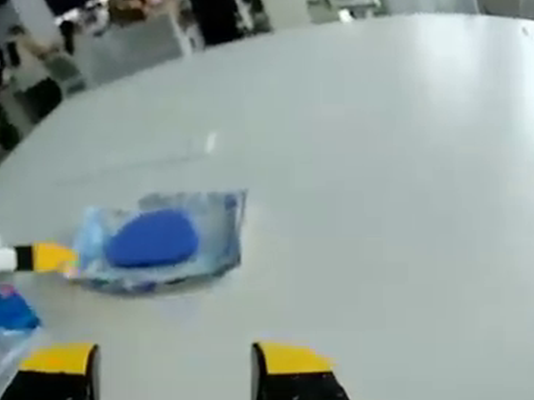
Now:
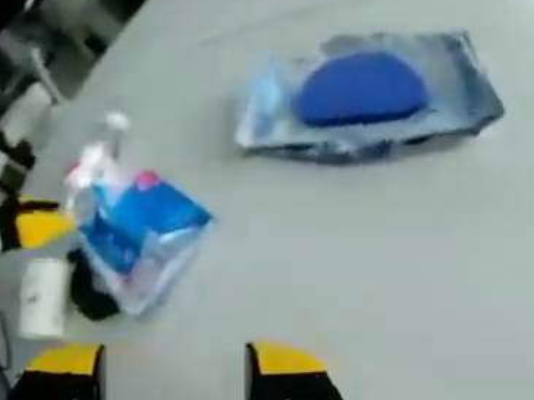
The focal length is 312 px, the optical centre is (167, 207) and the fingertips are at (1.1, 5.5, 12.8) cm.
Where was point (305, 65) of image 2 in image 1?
[122, 216]
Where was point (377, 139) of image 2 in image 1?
[148, 280]
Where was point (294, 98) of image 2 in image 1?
[107, 243]
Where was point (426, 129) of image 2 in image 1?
[182, 273]
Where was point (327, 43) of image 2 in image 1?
[143, 199]
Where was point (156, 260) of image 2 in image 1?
[0, 348]
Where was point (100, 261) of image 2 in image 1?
out of view
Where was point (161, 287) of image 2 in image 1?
[4, 369]
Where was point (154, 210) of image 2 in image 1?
[7, 313]
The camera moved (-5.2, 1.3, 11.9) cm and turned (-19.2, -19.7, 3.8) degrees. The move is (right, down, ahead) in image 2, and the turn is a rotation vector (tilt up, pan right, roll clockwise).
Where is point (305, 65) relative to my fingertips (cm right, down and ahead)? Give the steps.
Match in image 1: (122, 216)
Lens distortion: too large to triangulate
Depth ≈ 23.8 cm
Right of the camera ≈ 12.4 cm
Down from the camera ≈ -12.7 cm
Offset = (right, down, depth) - fingertips = (12.4, -12.7, 23.8) - (1.1, 5.5, 12.8) = (11.3, -18.2, 11.0) cm
Between the fingers? no
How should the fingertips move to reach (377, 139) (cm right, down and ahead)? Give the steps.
Match in image 1: (148, 280)
Lens distortion: too large to triangulate
Depth ≈ 16.6 cm
Right of the camera ≈ 13.7 cm
Down from the camera ≈ -4.4 cm
Offset = (right, down, depth) - fingertips = (13.7, -4.4, 16.6) - (1.1, 5.5, 12.8) = (12.6, -9.9, 3.8) cm
Between the fingers? no
